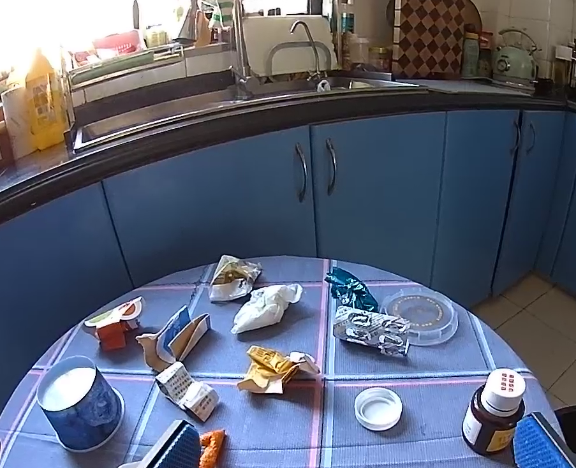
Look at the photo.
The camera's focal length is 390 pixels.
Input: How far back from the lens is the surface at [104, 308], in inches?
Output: Maybe 19.4 in.
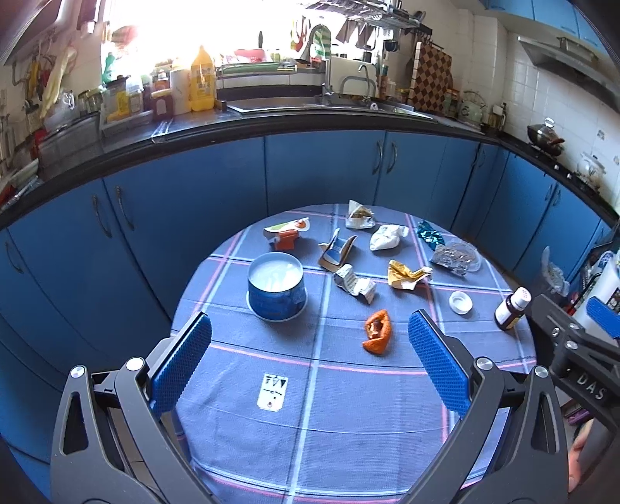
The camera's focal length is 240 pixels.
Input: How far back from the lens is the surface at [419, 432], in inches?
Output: Maybe 7.2 in.
